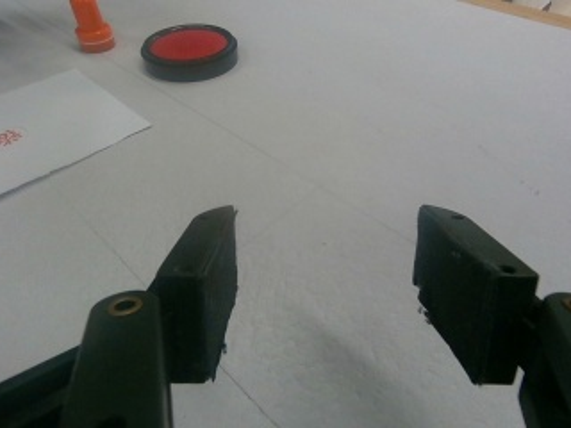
Operator: Give me the depth of the surface at (x=398, y=175). (in metres) Return JSON.
Robot: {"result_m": 0.199}
Operator: What's the spatial distance between the surface at (x=404, y=411) and the surface at (x=398, y=175) (metres)? Return JSON.
Robot: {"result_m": 0.115}
Operator: depth from camera for the surface at (x=479, y=239)
(in metres) Return JSON.
Robot: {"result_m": 0.080}
Operator: What's the distance to the surface at (x=136, y=261) from the camera position (metres)? Return JSON.
Robot: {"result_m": 0.164}
Operator: Please tell me the depth of the surface at (x=309, y=391) as seen from the camera. (in metres) Return JSON.
Robot: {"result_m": 0.127}
Operator: Quick check: how far is the surface at (x=363, y=246) from the surface at (x=309, y=391) (metres)? Return JSON.
Robot: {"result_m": 0.065}
Operator: What is the depth value of the surface at (x=363, y=246) (metres)? Return JSON.
Robot: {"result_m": 0.167}
